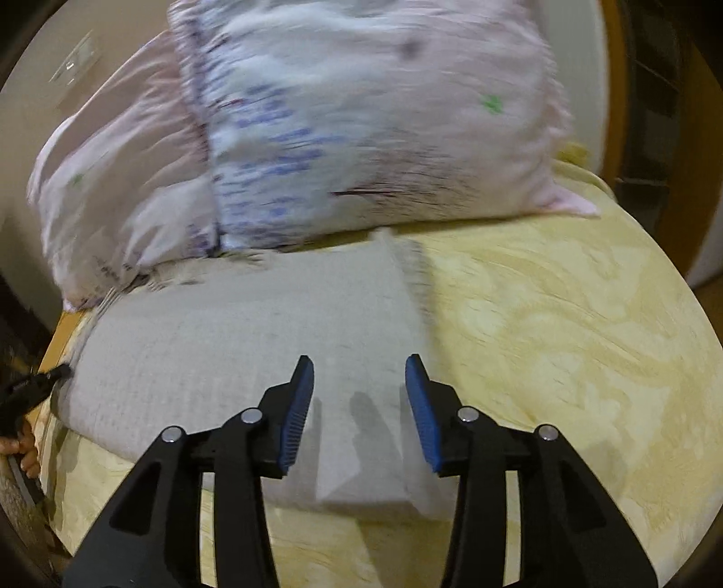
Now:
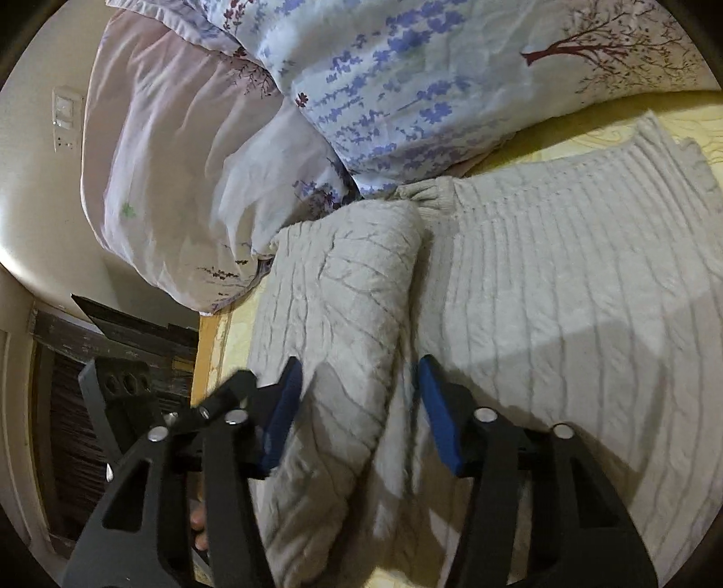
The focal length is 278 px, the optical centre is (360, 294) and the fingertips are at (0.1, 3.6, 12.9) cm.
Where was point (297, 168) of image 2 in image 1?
[193, 217]
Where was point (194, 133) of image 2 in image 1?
[150, 160]
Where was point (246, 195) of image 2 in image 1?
[157, 218]
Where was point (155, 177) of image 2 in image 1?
[110, 171]
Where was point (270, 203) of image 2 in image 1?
[168, 230]
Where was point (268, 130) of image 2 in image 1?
[190, 184]
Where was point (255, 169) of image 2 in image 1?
[170, 204]
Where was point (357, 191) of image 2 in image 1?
[221, 245]
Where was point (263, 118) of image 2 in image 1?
[191, 175]
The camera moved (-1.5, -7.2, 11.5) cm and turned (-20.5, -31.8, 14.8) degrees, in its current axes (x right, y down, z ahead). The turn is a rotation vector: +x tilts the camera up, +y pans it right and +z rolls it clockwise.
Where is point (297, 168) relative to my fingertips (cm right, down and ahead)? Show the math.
Same point in image 1: (193, 217)
Lens distortion: too large to triangulate
Depth by eye: about 21.3 cm
Right of the camera: about -5.4 cm
Down from the camera: about -10.6 cm
Offset = (right, down, depth) - fingertips = (-5.4, -10.6, 21.3) - (0.1, 3.6, 12.9) = (-5.5, -14.2, 8.4) cm
Would the fingertips close on that exact spot? no
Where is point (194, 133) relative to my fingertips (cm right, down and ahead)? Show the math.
Same point in image 1: (150, 160)
Lens distortion: too large to triangulate
Depth by eye: about 18.3 cm
Right of the camera: about -14.7 cm
Down from the camera: about -14.3 cm
Offset = (right, down, depth) - fingertips = (-14.7, -14.3, 18.3) - (0.1, 3.6, 12.9) = (-14.8, -17.9, 5.4) cm
Would the fingertips close on that exact spot? no
